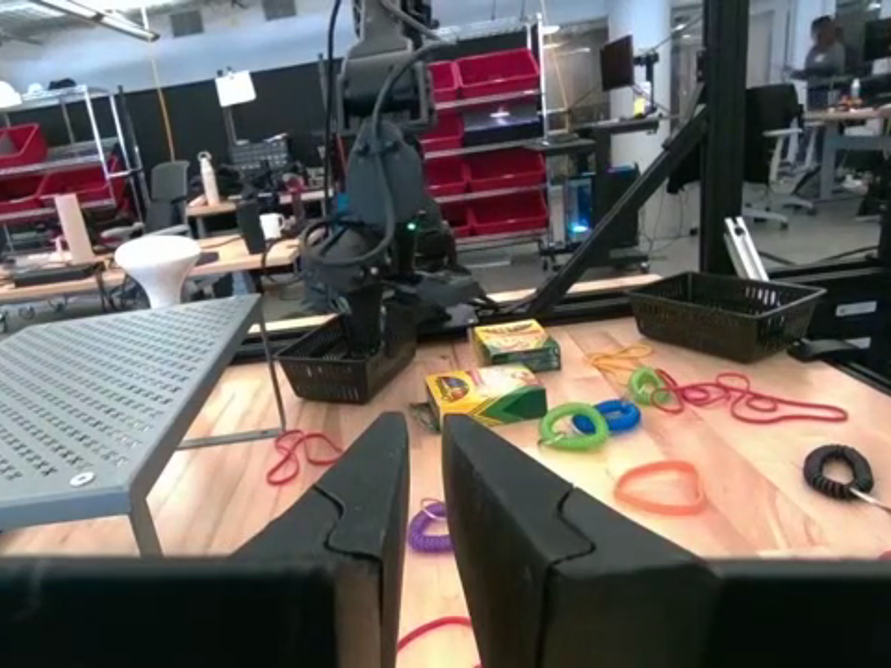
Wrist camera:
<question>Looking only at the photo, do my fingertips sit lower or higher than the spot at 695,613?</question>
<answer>Higher.</answer>
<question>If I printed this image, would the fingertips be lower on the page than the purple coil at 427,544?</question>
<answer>No.</answer>
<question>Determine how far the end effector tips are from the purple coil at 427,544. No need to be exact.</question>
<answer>Approximately 0.30 m.</answer>
